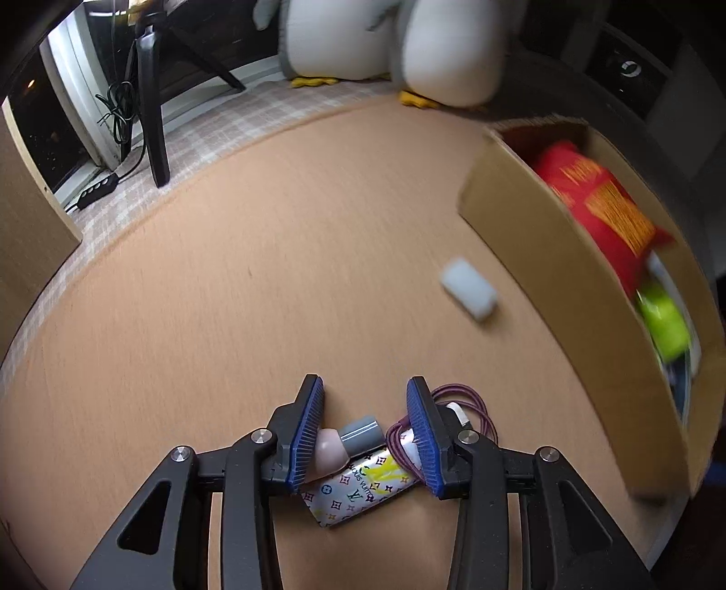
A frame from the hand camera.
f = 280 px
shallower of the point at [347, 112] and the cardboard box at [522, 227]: The cardboard box at [522, 227]
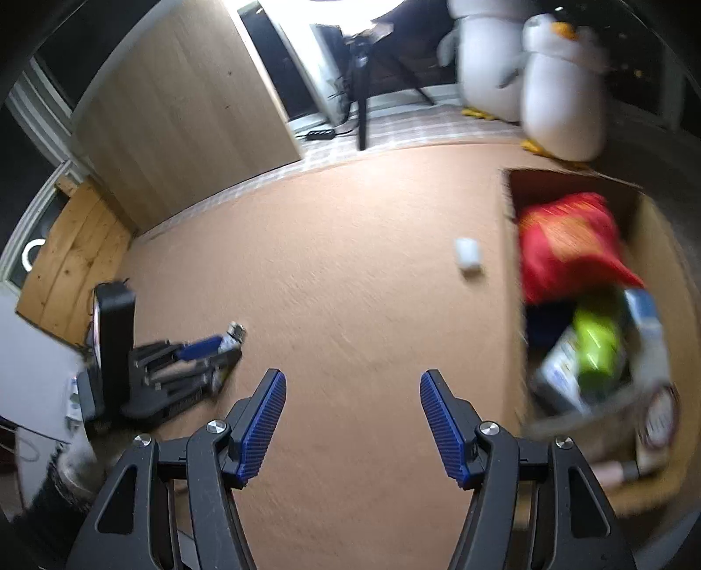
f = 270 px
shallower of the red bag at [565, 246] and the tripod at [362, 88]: The red bag
